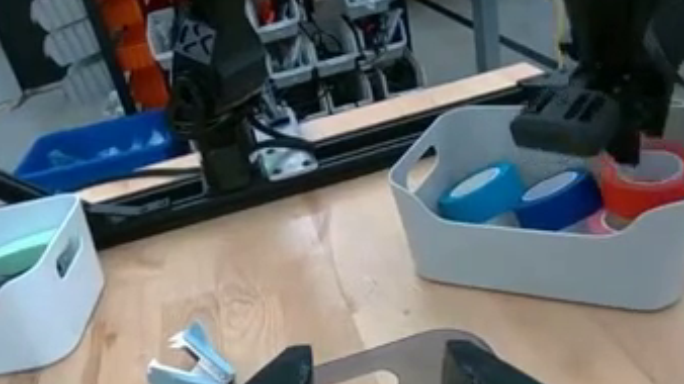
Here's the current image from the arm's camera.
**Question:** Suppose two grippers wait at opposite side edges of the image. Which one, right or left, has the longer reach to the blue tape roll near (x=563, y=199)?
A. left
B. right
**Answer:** A

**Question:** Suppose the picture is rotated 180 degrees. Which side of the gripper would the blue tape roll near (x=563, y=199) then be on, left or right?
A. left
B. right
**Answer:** A

